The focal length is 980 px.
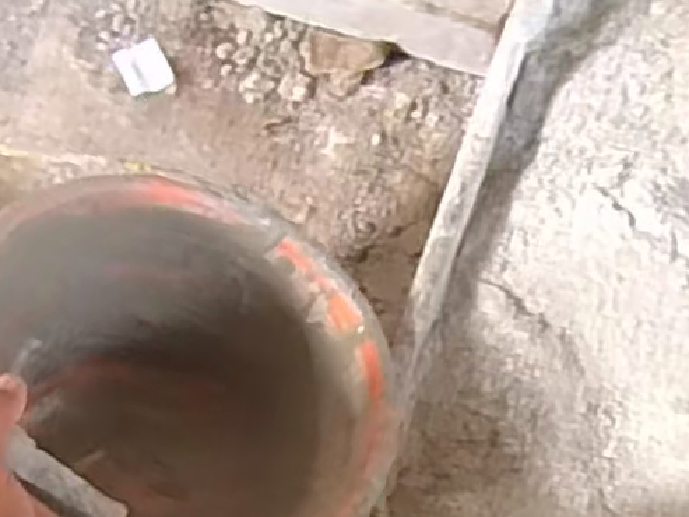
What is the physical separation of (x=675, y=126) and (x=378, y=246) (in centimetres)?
25.6

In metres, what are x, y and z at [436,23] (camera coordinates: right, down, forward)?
(0.078, -0.199, 0.821)

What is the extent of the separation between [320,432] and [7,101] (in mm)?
437

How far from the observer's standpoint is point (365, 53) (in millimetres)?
877

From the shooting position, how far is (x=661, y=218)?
69.7 cm

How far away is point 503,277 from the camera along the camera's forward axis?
717 millimetres

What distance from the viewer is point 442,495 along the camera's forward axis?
2.217 feet

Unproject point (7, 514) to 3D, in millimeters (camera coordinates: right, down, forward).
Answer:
(-154, 117, 450)

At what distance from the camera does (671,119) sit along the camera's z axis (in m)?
0.740

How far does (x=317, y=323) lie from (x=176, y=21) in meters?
0.376

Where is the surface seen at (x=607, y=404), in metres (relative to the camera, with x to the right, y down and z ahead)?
(0.183, 0.101, 0.675)

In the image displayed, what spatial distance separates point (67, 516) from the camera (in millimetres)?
494

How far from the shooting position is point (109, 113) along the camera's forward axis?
2.869 ft

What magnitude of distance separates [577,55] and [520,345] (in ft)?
0.874

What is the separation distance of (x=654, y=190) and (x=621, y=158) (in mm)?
40

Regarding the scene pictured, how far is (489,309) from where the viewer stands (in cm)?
70.6

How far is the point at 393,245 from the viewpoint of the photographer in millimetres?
824
